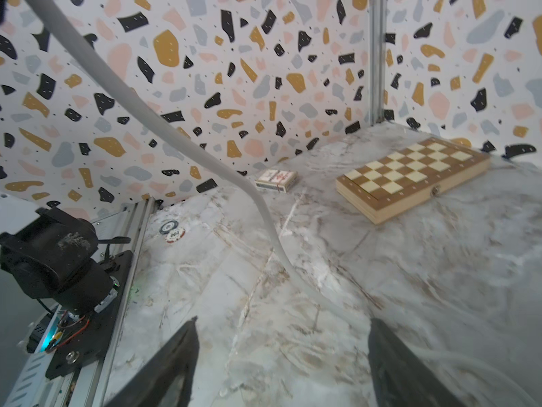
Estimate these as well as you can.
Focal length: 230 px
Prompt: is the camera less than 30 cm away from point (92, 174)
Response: No

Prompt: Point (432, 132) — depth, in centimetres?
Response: 56.8 cm

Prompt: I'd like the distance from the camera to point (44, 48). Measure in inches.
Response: 18.6 in

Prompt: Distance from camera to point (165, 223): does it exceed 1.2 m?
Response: No

